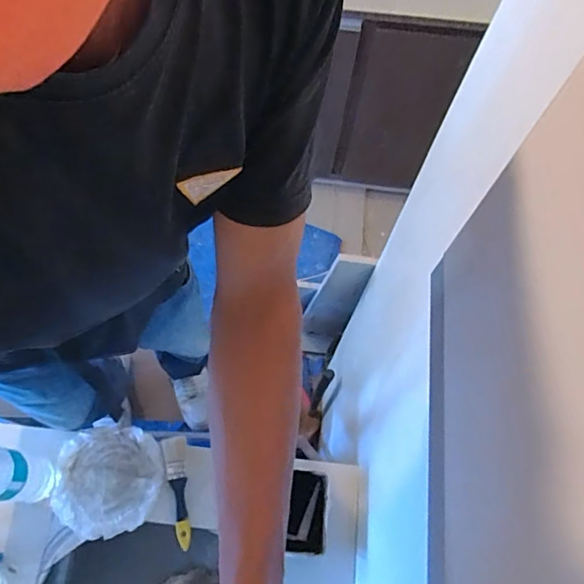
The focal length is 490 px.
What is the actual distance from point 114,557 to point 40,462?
13.60 inches

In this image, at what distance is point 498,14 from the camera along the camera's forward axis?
1.532 ft

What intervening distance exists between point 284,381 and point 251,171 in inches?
5.96

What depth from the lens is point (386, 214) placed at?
206.3 centimetres

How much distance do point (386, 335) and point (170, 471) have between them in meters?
0.457

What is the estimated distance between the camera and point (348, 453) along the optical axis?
96.7 cm

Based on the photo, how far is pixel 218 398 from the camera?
36.3 cm

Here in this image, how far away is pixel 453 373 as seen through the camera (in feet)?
1.081

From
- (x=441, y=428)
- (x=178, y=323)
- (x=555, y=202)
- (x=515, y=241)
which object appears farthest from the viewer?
(x=178, y=323)

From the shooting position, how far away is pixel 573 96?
22.7cm

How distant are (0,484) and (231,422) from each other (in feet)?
1.846

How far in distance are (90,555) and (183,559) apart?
200mm

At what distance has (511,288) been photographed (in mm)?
271

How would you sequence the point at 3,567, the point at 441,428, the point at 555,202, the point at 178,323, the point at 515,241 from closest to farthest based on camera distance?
the point at 555,202
the point at 515,241
the point at 441,428
the point at 178,323
the point at 3,567

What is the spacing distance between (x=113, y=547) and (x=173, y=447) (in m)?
0.376

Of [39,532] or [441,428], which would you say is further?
[39,532]

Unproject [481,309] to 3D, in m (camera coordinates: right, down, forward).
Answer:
(0.113, 0.011, 0.299)

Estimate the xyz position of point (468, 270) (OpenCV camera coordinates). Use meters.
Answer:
(0.114, -0.014, 0.325)

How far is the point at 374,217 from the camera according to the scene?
82.57 inches

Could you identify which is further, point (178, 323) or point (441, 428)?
point (178, 323)

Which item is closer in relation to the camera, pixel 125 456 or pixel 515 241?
pixel 515 241

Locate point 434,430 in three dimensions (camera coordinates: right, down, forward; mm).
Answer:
(99, 97, 348)

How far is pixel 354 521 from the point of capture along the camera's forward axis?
882 millimetres
